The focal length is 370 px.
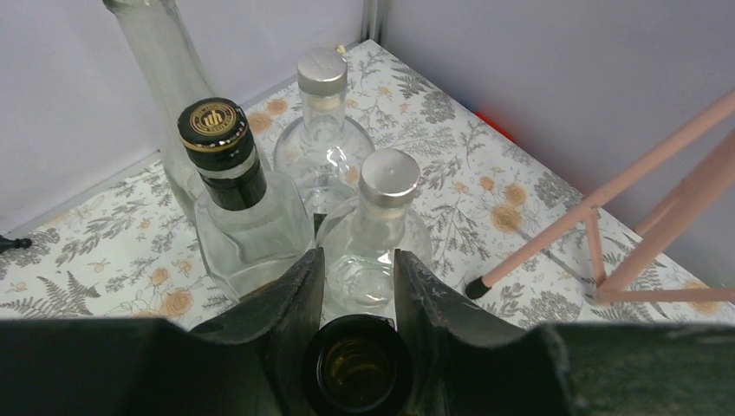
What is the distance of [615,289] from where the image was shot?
0.39 metres

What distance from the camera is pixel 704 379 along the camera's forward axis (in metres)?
0.03

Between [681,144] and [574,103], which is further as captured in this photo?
[574,103]

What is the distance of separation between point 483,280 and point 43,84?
47.6cm

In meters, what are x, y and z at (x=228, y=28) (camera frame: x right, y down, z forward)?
(-0.172, -0.224, 0.451)

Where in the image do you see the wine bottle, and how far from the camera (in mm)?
(360, 374), 97 mm

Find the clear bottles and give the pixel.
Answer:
(251, 238)

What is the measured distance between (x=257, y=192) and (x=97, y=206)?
358 mm

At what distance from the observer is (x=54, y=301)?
0.38 meters

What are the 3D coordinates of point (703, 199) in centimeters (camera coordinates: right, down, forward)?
(28.1, -1.0, 31.0)

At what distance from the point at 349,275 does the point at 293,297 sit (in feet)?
0.56

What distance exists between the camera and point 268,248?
0.22 meters

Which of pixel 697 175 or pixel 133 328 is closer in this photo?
pixel 133 328

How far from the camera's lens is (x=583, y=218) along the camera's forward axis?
332 mm

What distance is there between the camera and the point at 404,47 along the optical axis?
61.6cm

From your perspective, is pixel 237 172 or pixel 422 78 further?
pixel 422 78

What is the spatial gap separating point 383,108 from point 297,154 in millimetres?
272

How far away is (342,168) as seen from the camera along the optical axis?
0.32 m

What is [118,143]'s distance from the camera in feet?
1.47
